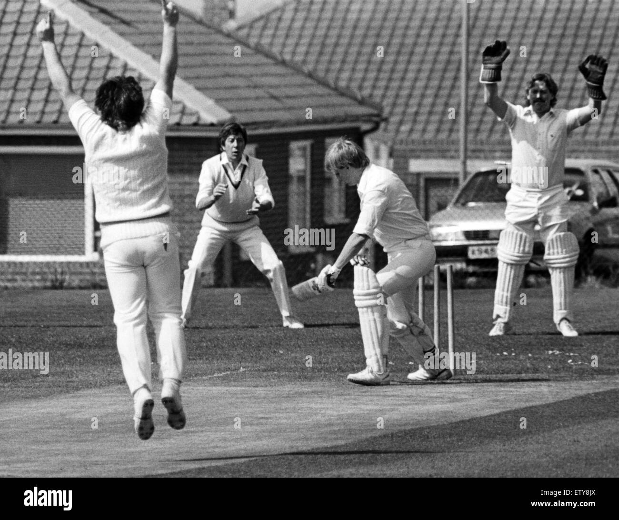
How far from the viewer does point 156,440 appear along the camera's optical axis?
9.05 meters

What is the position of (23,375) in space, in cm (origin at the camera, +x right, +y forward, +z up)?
(-214, 1212, -86)

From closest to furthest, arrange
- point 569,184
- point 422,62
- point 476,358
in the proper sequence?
point 476,358
point 569,184
point 422,62

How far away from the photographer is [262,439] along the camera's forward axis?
9062 mm

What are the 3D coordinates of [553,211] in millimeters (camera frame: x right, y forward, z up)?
(2097, 13953, 416)

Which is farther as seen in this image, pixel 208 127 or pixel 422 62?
pixel 422 62

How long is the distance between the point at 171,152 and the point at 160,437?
13353 millimetres

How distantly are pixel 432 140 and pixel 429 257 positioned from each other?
78.7ft

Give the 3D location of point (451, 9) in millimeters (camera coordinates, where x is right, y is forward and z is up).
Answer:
(3256, 37250, 5763)

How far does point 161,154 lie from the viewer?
8695mm

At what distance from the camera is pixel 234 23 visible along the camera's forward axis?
40.4 meters

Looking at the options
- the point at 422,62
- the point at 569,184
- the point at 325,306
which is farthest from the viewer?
the point at 422,62

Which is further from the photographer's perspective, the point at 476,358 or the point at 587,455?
the point at 476,358

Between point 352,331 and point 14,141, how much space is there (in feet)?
30.8

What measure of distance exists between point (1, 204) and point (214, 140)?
128 inches

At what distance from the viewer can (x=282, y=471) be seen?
805 centimetres

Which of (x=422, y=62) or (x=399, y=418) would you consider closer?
(x=399, y=418)

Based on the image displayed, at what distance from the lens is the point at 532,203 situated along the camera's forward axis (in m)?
14.0

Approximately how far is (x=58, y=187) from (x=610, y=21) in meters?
17.8

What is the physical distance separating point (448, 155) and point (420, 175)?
77 centimetres

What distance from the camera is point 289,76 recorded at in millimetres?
26000

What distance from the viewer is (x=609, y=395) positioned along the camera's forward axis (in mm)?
10672

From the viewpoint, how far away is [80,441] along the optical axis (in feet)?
29.6
